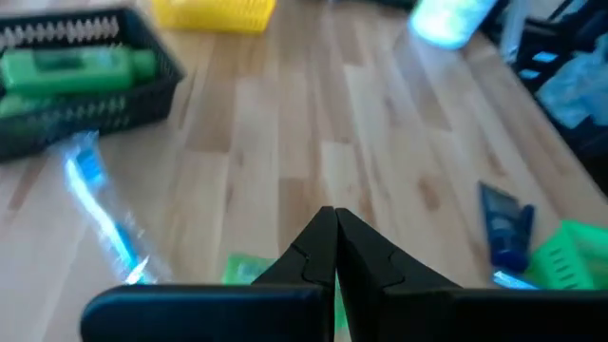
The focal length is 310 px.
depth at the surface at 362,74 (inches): 16.0
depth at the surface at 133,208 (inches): 9.0
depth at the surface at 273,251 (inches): 9.3
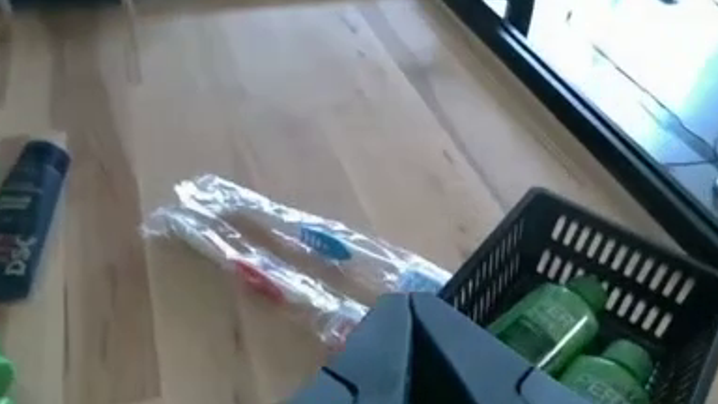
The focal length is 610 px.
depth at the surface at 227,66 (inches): 20.0
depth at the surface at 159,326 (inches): 12.3
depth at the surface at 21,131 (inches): 16.7
